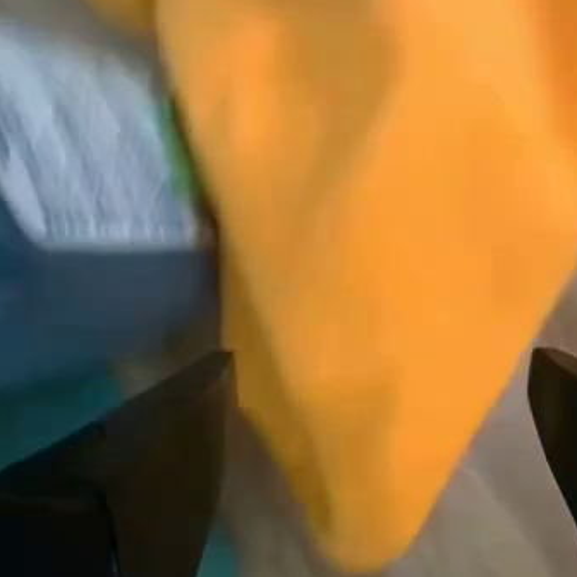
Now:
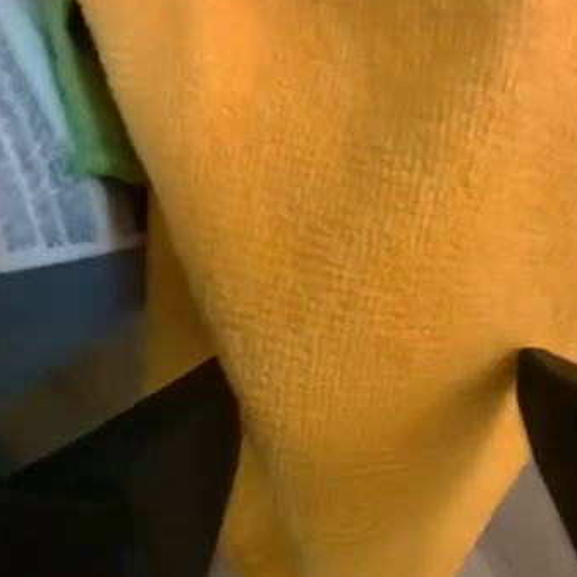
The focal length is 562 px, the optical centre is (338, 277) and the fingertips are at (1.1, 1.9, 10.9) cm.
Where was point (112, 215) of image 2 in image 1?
[194, 228]
